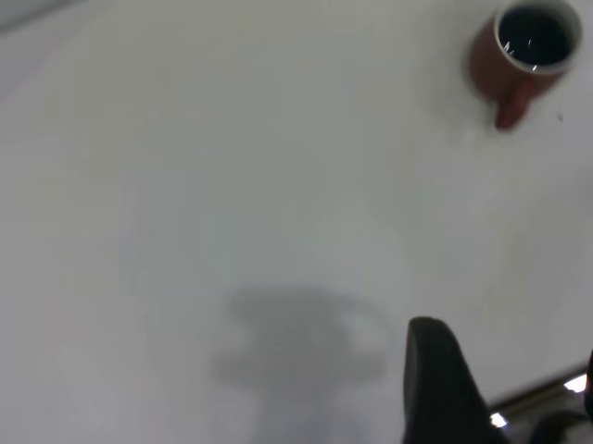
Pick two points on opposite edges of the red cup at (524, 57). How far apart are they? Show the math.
Physical span ≈ 8.2 cm
Edges: (488, 23), (552, 84)
Apparent span = sqrt((552 - 488)^2 + (84 - 23)^2) = 88 px
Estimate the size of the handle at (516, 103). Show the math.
Physical span ≈ 5.2 cm
Edges: (495, 125), (534, 87)
Apparent span = sqrt((534 - 495)^2 + (125 - 87)^2) = 54 px
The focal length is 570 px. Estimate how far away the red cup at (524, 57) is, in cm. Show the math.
Depth = focal length * physical span / apparent span = 570 * 8.2 / 88 = 53.1 cm
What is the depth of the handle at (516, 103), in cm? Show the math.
Depth = focal length * physical span / apparent span = 570 * 5.2 / 54 = 54.9 cm
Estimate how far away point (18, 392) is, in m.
0.58
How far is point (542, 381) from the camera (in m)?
0.56
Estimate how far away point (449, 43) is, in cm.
59.5
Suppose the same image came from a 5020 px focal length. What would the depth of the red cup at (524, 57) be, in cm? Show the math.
Depth = focal length * physical span / apparent span = 5020 * 8.2 / 88 = 467.8 cm
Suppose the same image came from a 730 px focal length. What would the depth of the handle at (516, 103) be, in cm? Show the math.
Depth = focal length * physical span / apparent span = 730 * 5.2 / 54 = 70.3 cm
